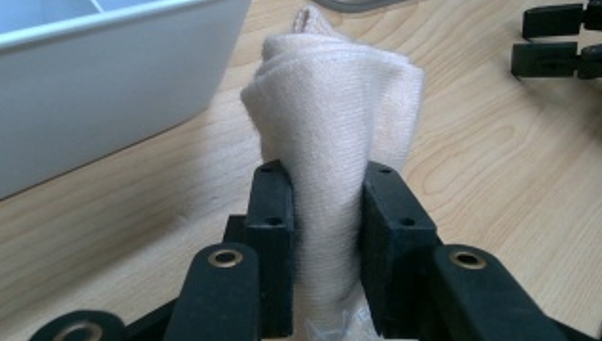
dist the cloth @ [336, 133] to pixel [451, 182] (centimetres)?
16.1
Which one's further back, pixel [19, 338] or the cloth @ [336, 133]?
pixel [19, 338]
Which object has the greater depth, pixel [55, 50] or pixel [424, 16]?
pixel [424, 16]
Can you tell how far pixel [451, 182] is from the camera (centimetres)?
23.1
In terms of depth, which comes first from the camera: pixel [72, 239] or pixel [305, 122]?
pixel [305, 122]
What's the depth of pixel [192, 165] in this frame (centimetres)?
17.8
